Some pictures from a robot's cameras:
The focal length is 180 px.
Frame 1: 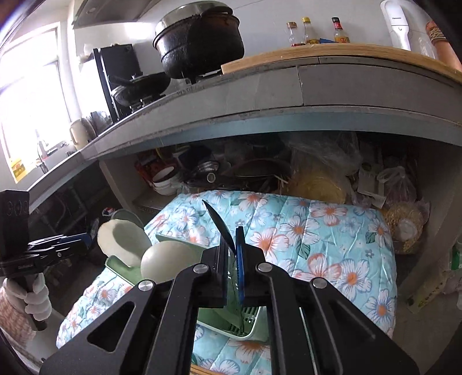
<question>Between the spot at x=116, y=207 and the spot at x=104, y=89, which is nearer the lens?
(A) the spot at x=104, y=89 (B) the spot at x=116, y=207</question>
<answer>A</answer>
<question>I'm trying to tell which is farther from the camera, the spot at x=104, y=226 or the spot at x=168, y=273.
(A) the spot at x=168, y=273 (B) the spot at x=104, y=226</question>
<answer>B</answer>
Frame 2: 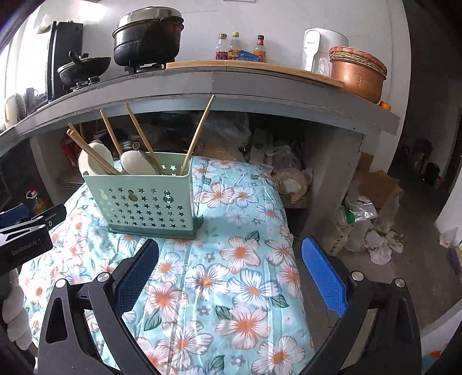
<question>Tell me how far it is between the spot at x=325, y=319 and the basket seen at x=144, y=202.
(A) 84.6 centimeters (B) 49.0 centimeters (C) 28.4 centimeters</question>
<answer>A</answer>
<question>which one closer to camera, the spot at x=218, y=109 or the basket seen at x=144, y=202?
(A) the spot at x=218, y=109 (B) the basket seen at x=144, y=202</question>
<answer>B</answer>
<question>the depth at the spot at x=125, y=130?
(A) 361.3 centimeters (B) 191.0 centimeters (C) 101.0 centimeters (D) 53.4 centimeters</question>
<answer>C</answer>
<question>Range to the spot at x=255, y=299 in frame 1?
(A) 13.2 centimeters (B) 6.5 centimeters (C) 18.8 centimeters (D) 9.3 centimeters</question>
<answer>B</answer>
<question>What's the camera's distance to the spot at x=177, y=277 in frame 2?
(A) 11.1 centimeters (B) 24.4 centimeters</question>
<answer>B</answer>
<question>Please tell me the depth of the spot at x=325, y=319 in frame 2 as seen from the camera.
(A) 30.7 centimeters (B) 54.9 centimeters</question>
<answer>B</answer>
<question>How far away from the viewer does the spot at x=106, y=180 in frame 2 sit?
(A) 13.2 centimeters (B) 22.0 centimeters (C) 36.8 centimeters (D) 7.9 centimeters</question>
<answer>B</answer>
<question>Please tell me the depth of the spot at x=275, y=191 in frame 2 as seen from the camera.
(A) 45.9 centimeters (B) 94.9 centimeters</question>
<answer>A</answer>
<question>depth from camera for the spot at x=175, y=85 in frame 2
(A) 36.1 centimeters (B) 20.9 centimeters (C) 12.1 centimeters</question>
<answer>A</answer>
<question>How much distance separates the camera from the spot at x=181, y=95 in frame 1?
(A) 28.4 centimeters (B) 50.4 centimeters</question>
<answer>A</answer>
